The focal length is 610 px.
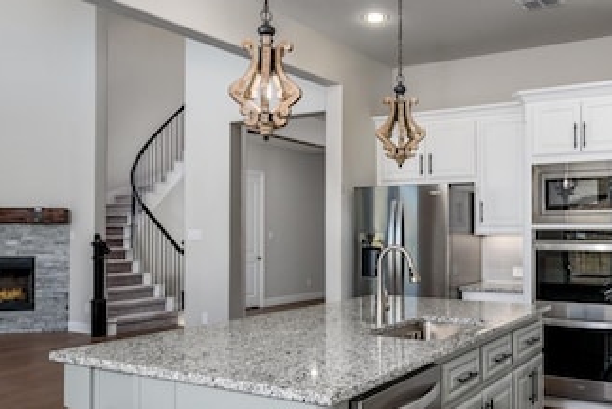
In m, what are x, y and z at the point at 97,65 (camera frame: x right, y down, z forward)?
(-2.64, -1.79, 8.46)

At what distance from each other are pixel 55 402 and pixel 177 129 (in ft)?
19.9

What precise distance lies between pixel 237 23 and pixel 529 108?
2.24 meters

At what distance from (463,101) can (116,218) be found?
6248 mm

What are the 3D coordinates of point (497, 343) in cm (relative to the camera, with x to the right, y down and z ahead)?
(92, 67, 278)

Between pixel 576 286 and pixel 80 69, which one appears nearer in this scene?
pixel 576 286

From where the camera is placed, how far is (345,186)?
17.6 feet

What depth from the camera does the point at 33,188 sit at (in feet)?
28.4

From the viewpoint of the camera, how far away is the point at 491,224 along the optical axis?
490 cm

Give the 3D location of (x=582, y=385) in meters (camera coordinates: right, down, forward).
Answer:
(2.02, 1.32, 4.14)

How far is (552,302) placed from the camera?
428 cm

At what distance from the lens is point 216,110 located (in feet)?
22.3

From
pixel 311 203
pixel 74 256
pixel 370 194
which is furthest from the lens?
pixel 311 203

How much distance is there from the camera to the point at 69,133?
8.58m

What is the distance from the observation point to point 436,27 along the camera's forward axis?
4.91 metres

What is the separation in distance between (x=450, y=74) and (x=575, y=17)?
1.43m

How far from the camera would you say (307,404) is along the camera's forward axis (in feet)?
5.59

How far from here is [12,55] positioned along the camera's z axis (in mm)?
8660

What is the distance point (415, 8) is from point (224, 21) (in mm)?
1402

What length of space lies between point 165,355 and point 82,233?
6645mm

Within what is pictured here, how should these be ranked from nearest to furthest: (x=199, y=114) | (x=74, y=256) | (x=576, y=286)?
(x=576, y=286)
(x=199, y=114)
(x=74, y=256)

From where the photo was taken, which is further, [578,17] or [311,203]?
[311,203]

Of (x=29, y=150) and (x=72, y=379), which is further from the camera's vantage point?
(x=29, y=150)
